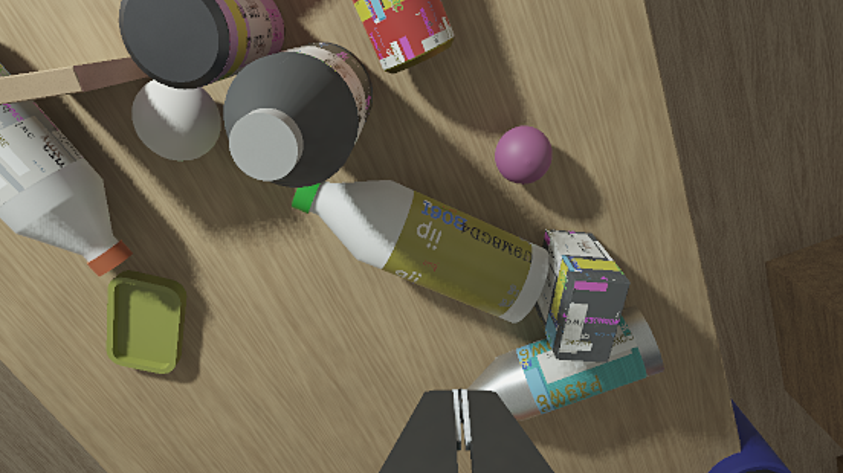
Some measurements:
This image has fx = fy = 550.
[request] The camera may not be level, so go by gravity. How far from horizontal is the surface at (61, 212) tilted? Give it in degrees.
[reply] 42
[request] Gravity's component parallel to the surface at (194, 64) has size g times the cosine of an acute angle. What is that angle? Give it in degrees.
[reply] 90
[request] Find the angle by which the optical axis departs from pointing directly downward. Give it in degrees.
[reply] 21
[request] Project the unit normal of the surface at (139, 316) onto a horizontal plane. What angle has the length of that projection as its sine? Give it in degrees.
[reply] 0
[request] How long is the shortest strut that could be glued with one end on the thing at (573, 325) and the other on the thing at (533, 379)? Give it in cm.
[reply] 1
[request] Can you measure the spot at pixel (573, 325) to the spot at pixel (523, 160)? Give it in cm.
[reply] 12
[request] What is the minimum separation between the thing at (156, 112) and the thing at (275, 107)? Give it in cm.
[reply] 4
